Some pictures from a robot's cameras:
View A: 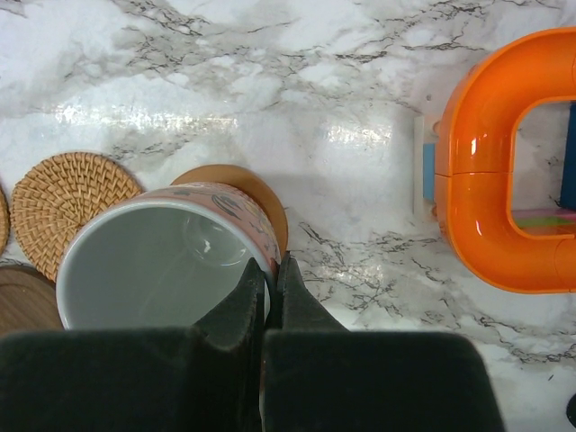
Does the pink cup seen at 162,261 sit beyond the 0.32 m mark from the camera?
Nope.

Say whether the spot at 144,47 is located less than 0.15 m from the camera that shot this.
Nope.

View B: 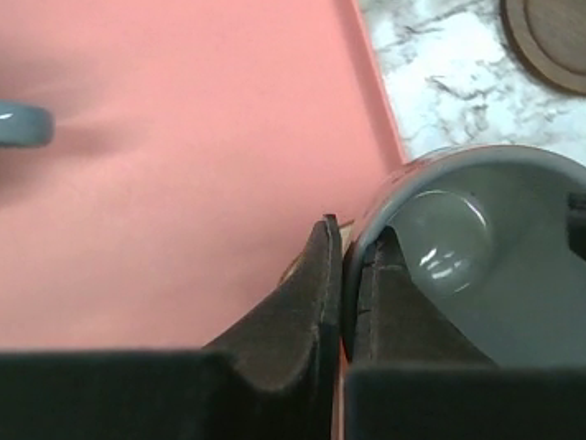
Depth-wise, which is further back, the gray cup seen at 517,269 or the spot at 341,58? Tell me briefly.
The spot at 341,58 sits farther back.

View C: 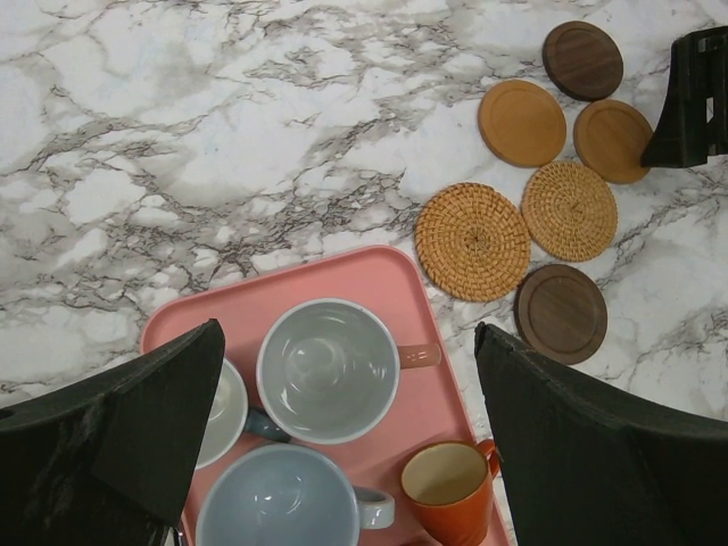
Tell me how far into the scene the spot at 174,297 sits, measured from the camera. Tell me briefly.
That's 0.343 m.

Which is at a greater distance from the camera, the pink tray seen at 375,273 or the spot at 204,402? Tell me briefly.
I'd go with the pink tray seen at 375,273.

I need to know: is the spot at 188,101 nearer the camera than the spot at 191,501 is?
Nope.

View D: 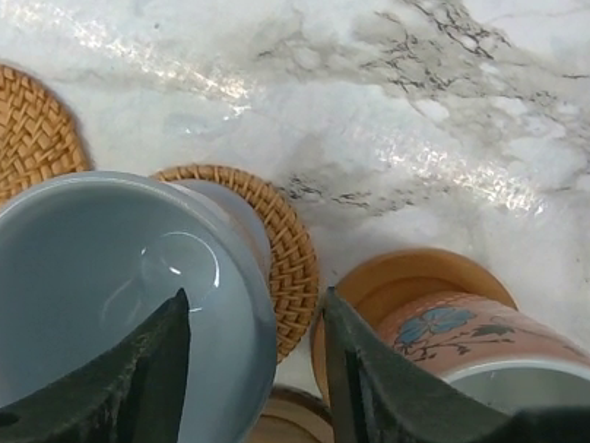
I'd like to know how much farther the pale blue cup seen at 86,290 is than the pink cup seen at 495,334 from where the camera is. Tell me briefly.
by 0.033 m

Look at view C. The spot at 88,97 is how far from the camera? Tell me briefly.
Close to 0.360 m.

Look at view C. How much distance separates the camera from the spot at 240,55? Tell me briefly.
The spot at 240,55 sits about 0.391 m away.

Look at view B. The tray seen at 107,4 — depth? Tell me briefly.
Depth: 0.279 m.

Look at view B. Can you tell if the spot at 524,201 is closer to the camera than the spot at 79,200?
Yep.

